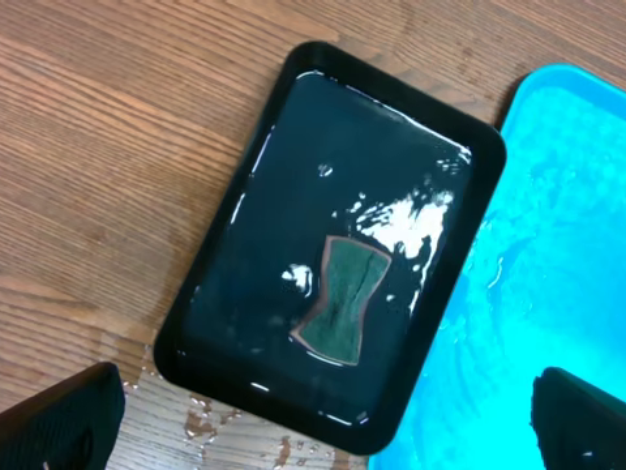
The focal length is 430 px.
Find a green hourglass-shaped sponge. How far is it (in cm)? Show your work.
Location: (343, 299)
Edges: (320, 358), (363, 243)
Size in the image = √((363 − 320)² + (358 − 243)²) = 123 px
Real size ≈ 9.4 cm
Distance from the camera = focal length × real size / size in the image = 430 × 9.4 / 123 = 32.9 cm
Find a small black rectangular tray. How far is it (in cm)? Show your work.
Location: (288, 170)
Edges: (261, 417), (413, 89)
Size in the image = √((413 − 261)² + (417 − 89)²) = 362 px
Real size ≈ 28.2 cm
Distance from the camera = focal length × real size / size in the image = 430 × 28.2 / 362 = 33.5 cm
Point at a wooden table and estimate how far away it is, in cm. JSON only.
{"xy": [41, 156], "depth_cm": 32.3}
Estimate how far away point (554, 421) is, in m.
0.087
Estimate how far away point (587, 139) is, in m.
0.386
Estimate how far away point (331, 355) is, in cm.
32.5
